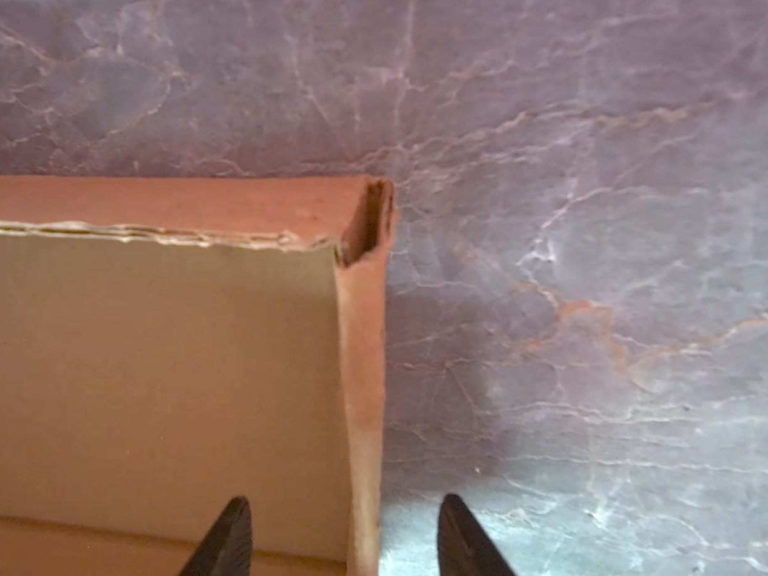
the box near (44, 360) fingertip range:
12.8 cm.
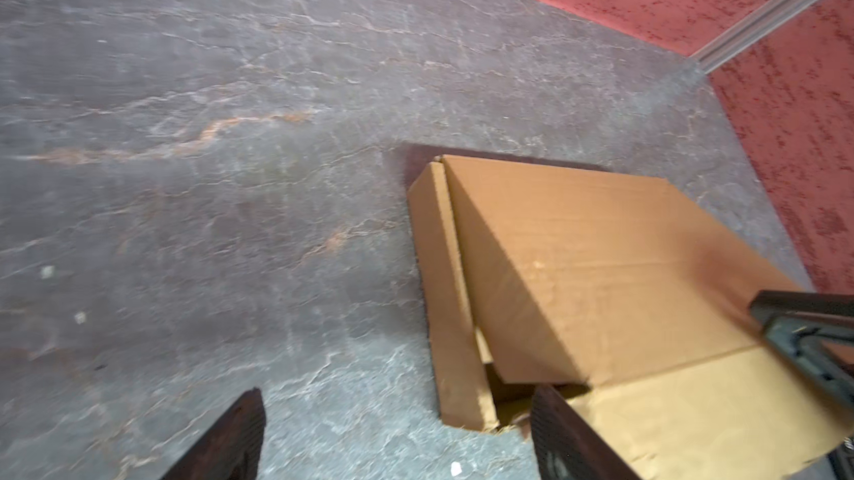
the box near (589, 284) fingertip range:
14.4 cm.
